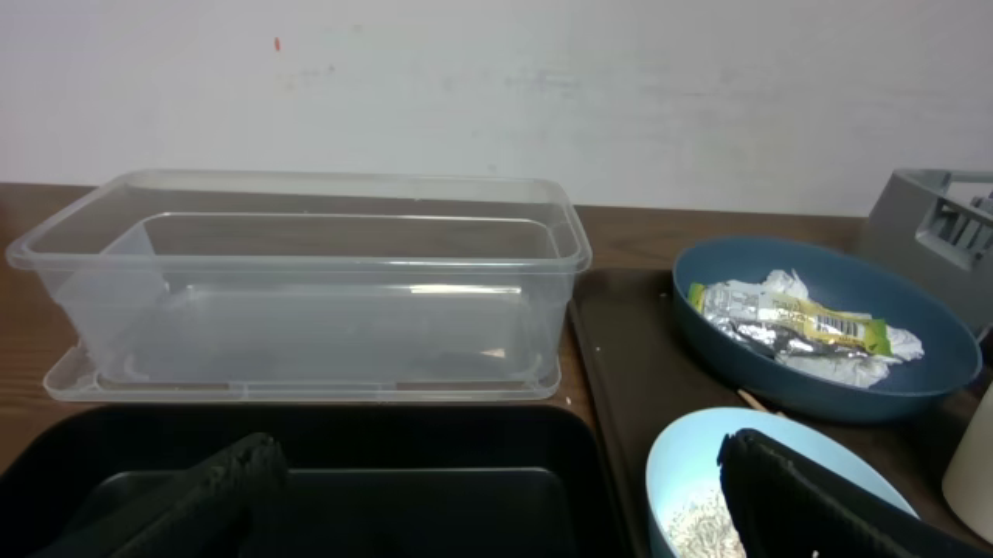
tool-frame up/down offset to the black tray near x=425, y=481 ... 14.7 centimetres down
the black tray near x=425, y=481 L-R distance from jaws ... 4.0 centimetres to the left
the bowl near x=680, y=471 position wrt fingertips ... 9.3 centimetres to the right, 13.0 centimetres down, 11.8 centimetres forward
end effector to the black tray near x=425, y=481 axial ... 12.7 centimetres
